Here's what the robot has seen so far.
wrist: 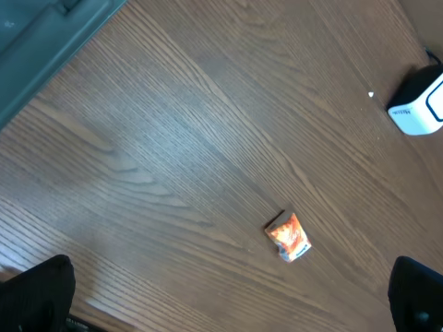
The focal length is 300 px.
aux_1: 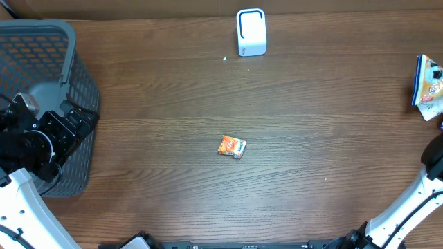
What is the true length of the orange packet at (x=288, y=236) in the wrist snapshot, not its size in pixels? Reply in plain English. Measured end to end, the orange packet at (x=288, y=236) in the wrist snapshot is approximately 7.8 centimeters.
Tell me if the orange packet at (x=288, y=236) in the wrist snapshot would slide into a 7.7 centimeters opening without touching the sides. Yes.
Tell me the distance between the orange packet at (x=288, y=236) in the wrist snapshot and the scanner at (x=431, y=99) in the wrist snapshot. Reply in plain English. The scanner at (x=431, y=99) in the wrist snapshot lies at a distance from the orange packet at (x=288, y=236) in the wrist snapshot of about 35.6 centimeters.
